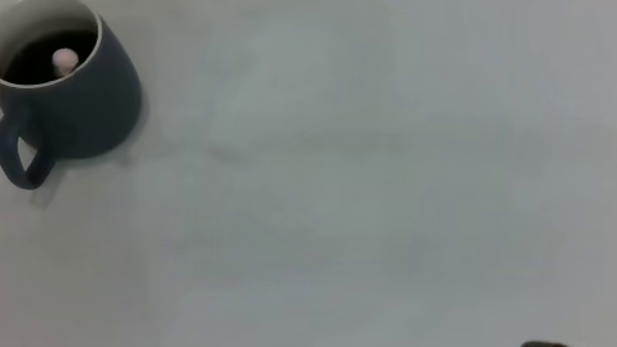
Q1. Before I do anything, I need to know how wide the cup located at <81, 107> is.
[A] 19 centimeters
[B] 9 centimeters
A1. B

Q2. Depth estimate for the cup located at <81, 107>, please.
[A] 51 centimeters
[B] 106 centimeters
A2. A

